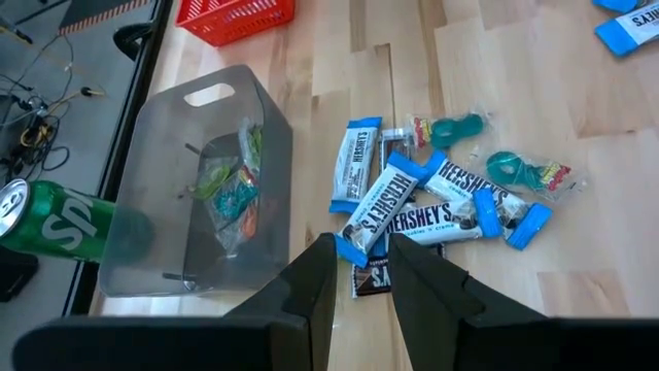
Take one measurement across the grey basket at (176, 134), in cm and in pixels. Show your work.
Real size ≈ 15.4 cm
Edge pixels: (122, 179), (289, 184)
Size in the image = √((289 − 122)² + (184 − 179)²) = 167 px
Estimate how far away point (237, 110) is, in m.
0.345
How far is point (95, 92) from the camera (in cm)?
235.1
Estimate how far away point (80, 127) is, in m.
2.277
